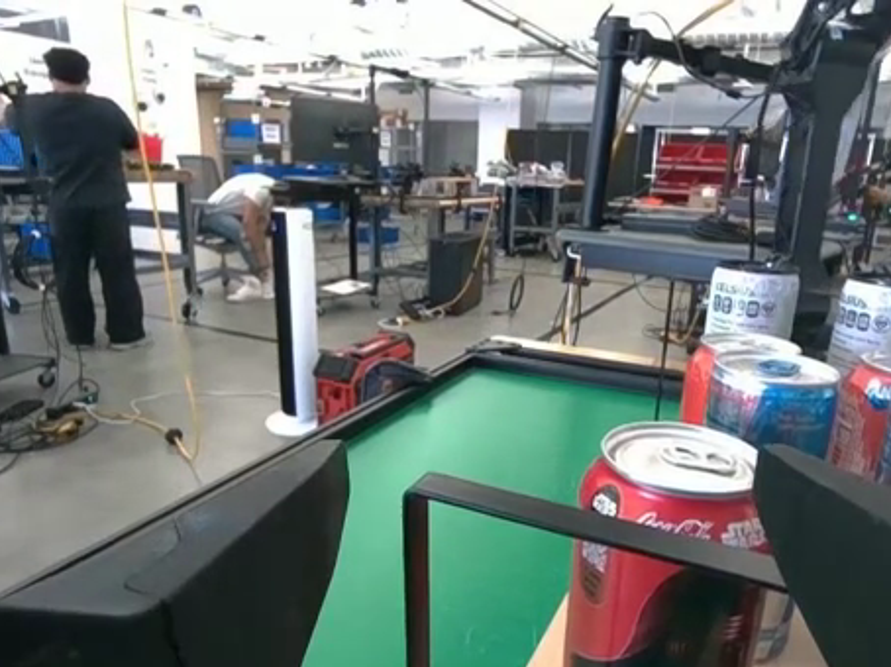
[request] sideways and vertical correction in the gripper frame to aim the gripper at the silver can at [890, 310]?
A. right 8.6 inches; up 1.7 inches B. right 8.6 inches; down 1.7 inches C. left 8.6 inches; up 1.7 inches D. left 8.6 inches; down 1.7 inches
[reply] B
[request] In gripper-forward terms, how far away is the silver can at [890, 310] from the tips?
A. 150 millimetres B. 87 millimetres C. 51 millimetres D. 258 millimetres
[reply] D
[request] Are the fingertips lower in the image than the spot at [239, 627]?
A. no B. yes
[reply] A
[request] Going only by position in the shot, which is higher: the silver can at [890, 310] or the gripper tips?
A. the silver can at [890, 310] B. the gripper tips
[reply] A
